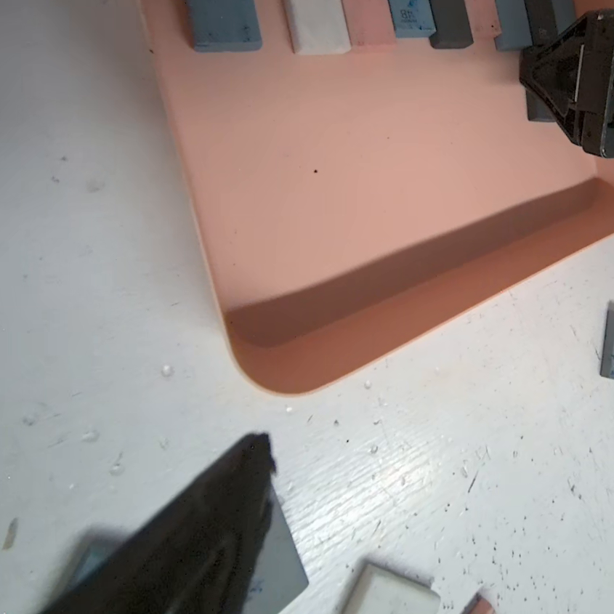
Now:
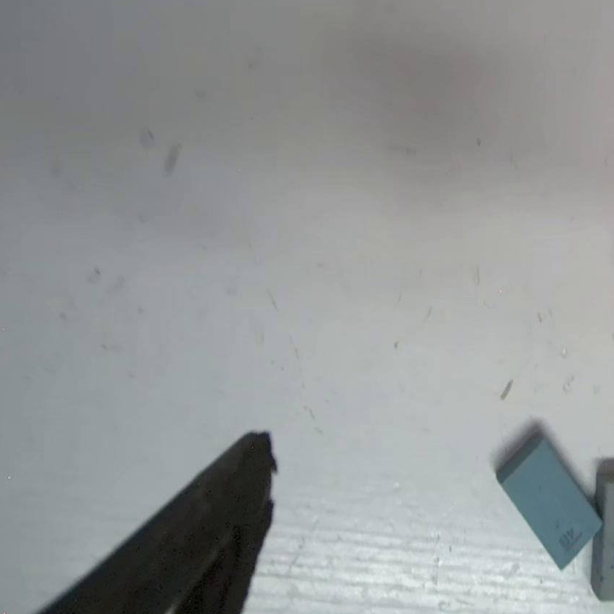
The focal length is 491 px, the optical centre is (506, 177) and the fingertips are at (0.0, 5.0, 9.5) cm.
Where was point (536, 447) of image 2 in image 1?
[86, 563]
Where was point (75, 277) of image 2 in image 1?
out of view
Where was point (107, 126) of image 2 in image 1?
out of view
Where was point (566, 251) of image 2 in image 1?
[33, 318]
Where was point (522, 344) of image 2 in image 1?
[8, 468]
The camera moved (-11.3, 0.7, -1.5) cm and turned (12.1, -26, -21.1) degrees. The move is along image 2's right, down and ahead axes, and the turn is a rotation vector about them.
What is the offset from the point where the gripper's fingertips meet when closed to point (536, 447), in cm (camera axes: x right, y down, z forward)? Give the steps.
In image 1: (86, 563)
Lens distortion: small
Without the rotation = (86, 563) rotated by (-12.1, 26, 21.1) degrees = (243, 485)
Shift in x = 243 − 536 = -293 px
Pixels from centre = 243 − 506 = -263 px
Depth = (focal length × move right − pixels from centre × move ahead) / shift = (491 × (-11.3) − (-263) × (-1.5)) / (-293) = (-5548.3 − 394.5) / (-293) = -5942.8 / (-293) = 20.3 cm
Right of the camera ≈ 1.2 cm
Down from the camera ≈ 10.5 cm
Offset = (right, down, depth) − fingertips = (1.2, 10.5, 20.3) − (0.0, 5.0, 9.5) = (1.2, 5.5, 10.8) cm
Between the fingers? no
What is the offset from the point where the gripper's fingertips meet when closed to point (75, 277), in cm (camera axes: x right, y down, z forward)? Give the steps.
In image 1: out of view, so can't triangulate
Depth by eye ≈ 17.1 cm
Right of the camera ≈ -15.1 cm
Down from the camera ≈ 3.3 cm
Offset = (right, down, depth) − fingertips = (-15.1, 3.3, 17.1) − (0.0, 5.0, 9.5) = (-15.1, -1.7, 7.6) cm
Between the fingers? no
